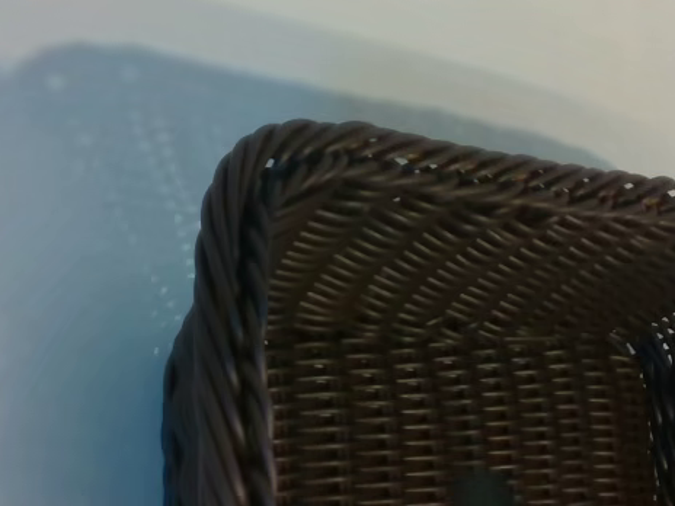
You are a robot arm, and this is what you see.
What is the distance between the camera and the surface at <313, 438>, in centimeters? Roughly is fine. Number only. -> 26
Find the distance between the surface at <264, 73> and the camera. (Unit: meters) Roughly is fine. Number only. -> 0.28
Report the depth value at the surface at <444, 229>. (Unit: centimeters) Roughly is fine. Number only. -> 22
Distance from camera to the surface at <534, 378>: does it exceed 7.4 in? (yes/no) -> Yes
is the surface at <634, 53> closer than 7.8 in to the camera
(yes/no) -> No
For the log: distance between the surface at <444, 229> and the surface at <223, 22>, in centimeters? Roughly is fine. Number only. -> 12
